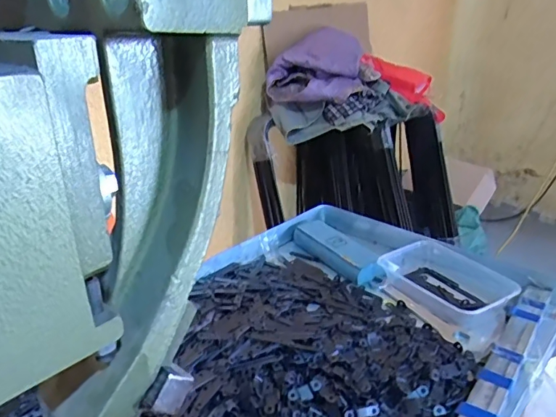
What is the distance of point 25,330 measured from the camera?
0.611ft

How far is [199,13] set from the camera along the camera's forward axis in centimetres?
20.3

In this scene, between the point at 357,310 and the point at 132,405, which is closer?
the point at 132,405

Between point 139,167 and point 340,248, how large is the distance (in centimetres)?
51.3

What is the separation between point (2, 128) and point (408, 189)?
195.1 cm

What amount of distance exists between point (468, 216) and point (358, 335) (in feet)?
4.79

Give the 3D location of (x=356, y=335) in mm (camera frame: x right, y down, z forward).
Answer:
(92, 149, 561)

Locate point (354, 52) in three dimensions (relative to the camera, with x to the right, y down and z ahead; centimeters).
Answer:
(23.4, -47.5, 145.8)

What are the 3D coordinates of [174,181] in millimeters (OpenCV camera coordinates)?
(-54, -14, 248)

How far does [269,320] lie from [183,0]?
0.42 meters

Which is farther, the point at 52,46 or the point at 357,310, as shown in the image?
the point at 357,310

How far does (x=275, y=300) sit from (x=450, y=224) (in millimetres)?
1386

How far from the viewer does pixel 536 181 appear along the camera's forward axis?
247.3cm

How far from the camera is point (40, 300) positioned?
187 millimetres

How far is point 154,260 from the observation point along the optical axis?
247 mm

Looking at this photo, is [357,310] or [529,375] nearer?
[529,375]

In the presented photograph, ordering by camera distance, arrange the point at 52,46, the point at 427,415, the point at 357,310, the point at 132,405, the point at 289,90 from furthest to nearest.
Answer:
1. the point at 289,90
2. the point at 357,310
3. the point at 427,415
4. the point at 132,405
5. the point at 52,46

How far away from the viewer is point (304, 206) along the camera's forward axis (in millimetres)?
1958

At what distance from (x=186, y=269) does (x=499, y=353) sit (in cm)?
41.4

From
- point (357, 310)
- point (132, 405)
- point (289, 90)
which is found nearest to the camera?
point (132, 405)

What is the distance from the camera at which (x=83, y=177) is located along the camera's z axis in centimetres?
18.8

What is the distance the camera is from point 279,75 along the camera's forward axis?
1563 millimetres

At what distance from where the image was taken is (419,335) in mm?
558
